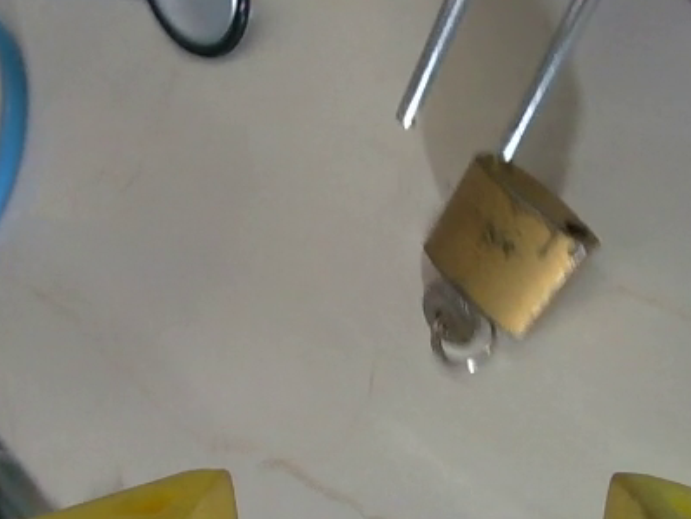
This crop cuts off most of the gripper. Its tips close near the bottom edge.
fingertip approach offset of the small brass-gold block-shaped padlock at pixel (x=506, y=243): 53 millimetres
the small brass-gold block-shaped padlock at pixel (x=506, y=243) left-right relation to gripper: right
